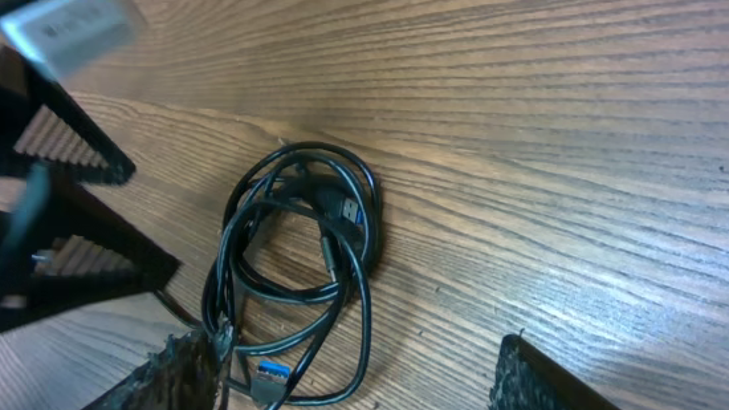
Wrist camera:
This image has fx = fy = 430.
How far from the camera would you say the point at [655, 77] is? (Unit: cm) 20.3 centimeters.
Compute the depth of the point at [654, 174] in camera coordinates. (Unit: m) 0.192 meters.
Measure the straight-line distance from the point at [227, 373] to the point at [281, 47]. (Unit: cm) 25.3 centimeters.
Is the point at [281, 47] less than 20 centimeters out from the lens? No.
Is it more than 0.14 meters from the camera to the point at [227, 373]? Yes.
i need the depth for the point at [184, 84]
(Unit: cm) 41.4 centimeters.
